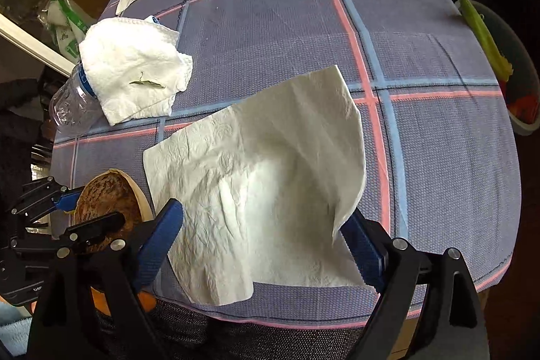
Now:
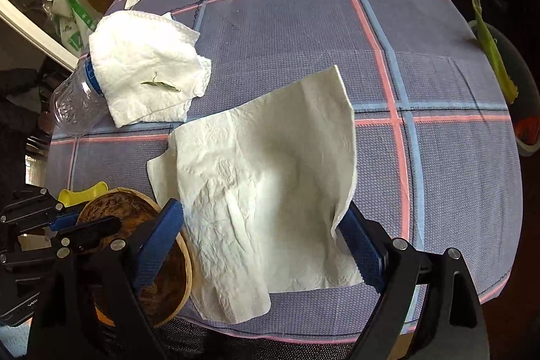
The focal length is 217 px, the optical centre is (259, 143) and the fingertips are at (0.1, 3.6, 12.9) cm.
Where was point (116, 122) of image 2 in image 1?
[110, 121]
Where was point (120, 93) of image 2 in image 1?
[111, 93]
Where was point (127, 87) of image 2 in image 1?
[117, 88]
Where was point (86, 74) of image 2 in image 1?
[79, 79]
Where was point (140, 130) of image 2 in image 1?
[132, 127]
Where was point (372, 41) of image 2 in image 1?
[346, 24]
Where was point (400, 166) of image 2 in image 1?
[377, 145]
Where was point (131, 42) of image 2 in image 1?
[117, 46]
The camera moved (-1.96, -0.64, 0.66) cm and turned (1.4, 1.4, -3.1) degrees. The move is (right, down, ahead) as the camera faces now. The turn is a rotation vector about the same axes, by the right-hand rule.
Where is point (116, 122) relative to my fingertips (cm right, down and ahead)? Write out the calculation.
Match in image 1: (110, 121)
Lens distortion: too large to triangulate
Depth by eye ≈ 16.2 cm
Right of the camera ≈ -12.8 cm
Down from the camera ≈ -1.8 cm
Offset = (right, down, depth) − fingertips = (-12.8, -1.8, 16.2) − (0.1, 3.6, 12.9) = (-12.9, -5.4, 3.3) cm
Would the fingertips close on that exact spot? no
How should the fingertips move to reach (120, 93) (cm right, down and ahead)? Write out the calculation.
Match in image 1: (111, 93)
Lens distortion: too large to triangulate
Depth by eye ≈ 14.9 cm
Right of the camera ≈ -11.5 cm
Down from the camera ≈ -4.2 cm
Offset = (right, down, depth) − fingertips = (-11.5, -4.2, 14.9) − (0.1, 3.6, 12.9) = (-11.6, -7.8, 2.0) cm
Would the fingertips close on that exact spot? no
